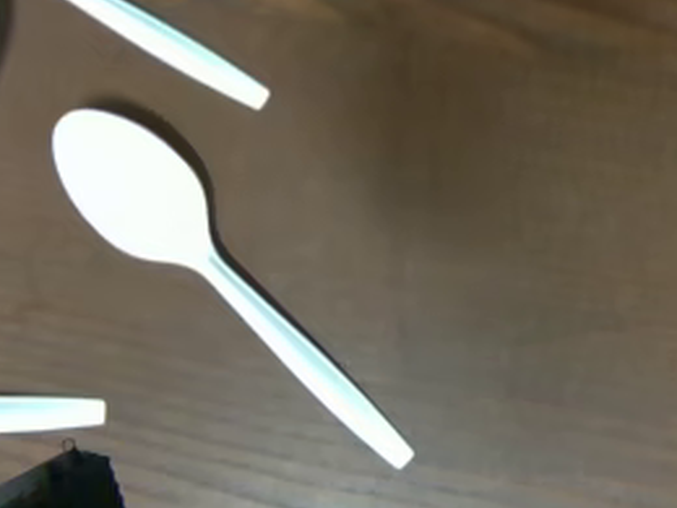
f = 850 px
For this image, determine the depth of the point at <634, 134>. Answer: It's 306 millimeters away.
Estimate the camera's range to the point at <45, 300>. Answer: Maybe 325 millimeters.
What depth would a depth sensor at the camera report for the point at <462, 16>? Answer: The depth is 317 millimeters.
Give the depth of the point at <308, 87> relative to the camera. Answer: About 321 millimeters from the camera.
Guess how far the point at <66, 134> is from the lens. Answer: About 324 millimeters.
